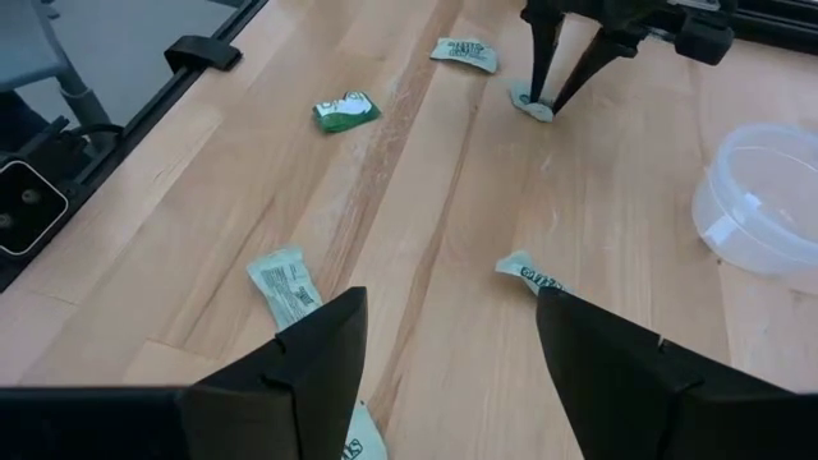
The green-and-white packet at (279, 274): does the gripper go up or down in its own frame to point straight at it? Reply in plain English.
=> For pointing at the green-and-white packet at (279, 274), the required vertical shift in the gripper's own frame is down.
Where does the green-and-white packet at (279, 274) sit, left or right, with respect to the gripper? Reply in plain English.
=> The green-and-white packet at (279, 274) is positioned to the gripper's left.
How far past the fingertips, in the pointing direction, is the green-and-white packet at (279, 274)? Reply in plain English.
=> The remaining forward travel before the fingers are even with the green-and-white packet at (279, 274) is 4.9 in.
